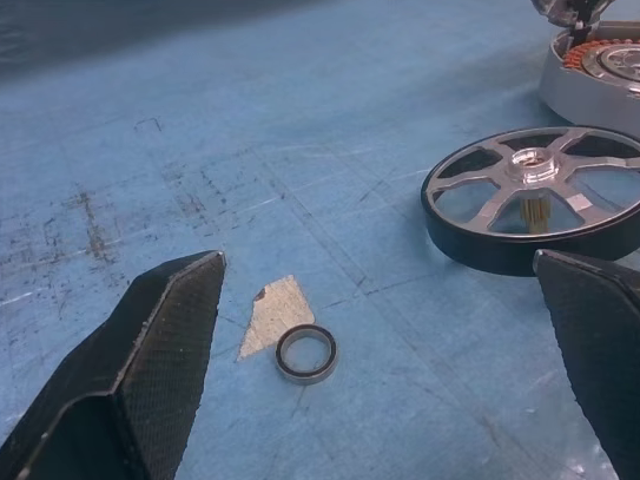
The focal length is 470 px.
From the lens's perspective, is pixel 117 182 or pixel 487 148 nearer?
pixel 487 148

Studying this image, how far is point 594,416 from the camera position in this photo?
7.9cm

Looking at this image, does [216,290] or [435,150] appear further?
[435,150]

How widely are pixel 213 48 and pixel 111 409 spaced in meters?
0.35

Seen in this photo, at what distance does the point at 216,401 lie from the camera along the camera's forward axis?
150 millimetres

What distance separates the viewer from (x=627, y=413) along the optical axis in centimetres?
7.1

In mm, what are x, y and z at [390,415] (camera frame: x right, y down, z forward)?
(21, 53, 139)

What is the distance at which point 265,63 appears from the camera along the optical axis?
0.34 m

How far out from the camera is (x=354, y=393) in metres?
0.15

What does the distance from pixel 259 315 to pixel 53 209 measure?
13.4 centimetres

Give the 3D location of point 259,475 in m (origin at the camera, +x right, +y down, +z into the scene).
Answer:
(-0.017, 0.067, 0.131)

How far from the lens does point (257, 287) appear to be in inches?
7.11

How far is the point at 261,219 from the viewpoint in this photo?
21.0 cm

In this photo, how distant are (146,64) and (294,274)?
0.26m

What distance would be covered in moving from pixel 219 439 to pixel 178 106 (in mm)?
226

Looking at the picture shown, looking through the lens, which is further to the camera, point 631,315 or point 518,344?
point 518,344

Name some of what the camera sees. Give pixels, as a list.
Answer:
- small bearing ring (307, 353)

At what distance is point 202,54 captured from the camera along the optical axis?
36.1cm
